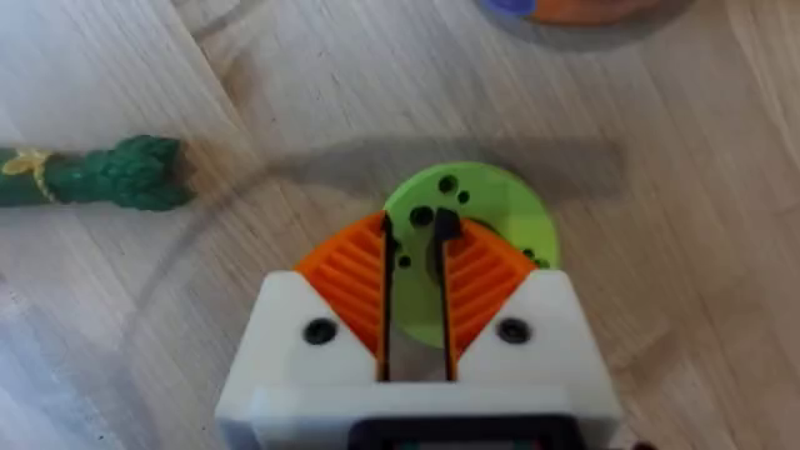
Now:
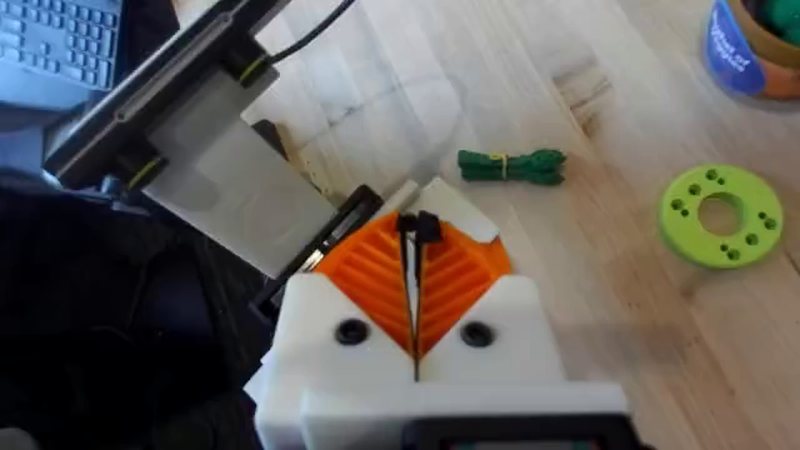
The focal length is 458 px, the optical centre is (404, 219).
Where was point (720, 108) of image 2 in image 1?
[469, 38]
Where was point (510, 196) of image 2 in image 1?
[94, 234]
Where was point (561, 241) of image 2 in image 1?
[201, 315]
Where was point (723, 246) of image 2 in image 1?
hidden
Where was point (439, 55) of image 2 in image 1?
out of view
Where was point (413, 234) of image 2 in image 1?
on the gripper
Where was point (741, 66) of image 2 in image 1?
out of view
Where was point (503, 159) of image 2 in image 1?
[34, 171]
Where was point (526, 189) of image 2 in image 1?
[124, 217]
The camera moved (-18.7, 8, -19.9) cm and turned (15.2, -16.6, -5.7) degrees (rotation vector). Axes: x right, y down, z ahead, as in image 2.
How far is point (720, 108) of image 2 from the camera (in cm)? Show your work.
Same point in image 1: (469, 38)
Lens distortion: small
Without the rotation = (469, 38) rotated by (-15.2, 16.6, 5.7) degrees = (618, 173)
Disparity in x = 618 - 720 = -102 px
Pixels from centre = 618 - 404 = 214 px
Depth = (focal length * move right - pixels from centre * move ahead) / disparity = (458 * (-18.7) - 214 * (-19.9)) / (-102) = (-8564.6 - (-4258.6)) / (-102) = -4306 / (-102) = 42.2 cm
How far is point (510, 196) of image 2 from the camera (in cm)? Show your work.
Same point in image 1: (94, 234)
Lens distortion: small
Without the rotation = (94, 234) rotated by (-15.2, 16.6, 5.7) degrees = (248, 327)
Disparity in x = 248 - 510 = -262 px
Pixels from centre = 248 - 404 = -156 px
Depth = (focal length * move right - pixels from centre * move ahead) / disparity = (458 * (-18.7) - (-156) * (-19.9)) / (-262) = (-8564.6 - 3104.4) / (-262) = -11669 / (-262) = 44.5 cm
